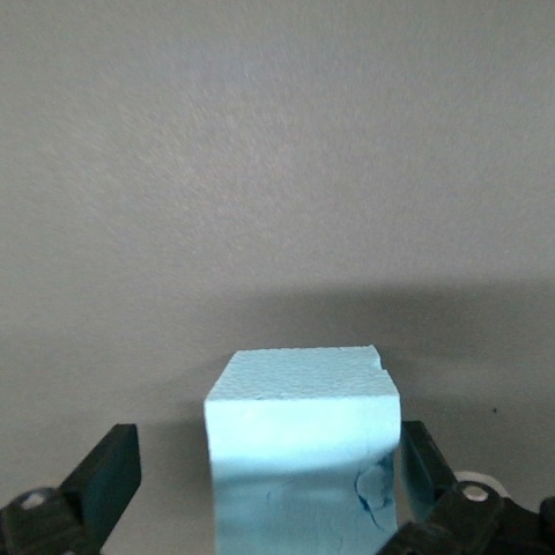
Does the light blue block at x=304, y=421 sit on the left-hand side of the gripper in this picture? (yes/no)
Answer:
No.
